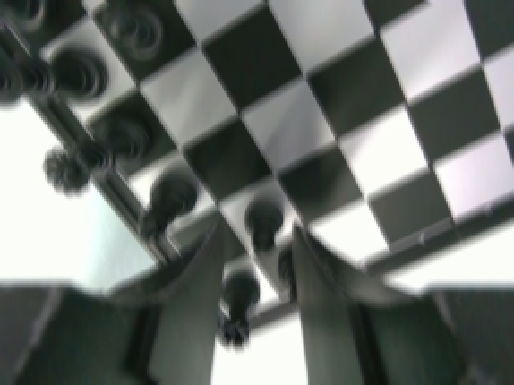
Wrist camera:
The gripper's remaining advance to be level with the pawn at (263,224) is 6 mm.
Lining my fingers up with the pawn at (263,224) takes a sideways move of 3 mm to the right.
